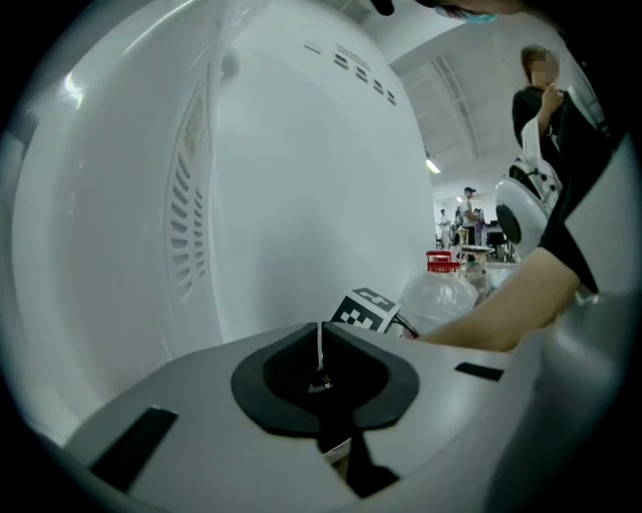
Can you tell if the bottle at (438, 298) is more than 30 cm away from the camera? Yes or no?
yes
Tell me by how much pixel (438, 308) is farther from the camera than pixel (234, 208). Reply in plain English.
Looks like 13.3 cm.
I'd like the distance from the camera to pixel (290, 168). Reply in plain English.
It's roughly 30.8 cm from the lens.
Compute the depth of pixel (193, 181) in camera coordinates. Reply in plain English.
The depth is 14.3 cm.
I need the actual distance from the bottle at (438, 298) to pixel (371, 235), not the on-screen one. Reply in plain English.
It comes to 29.4 cm.
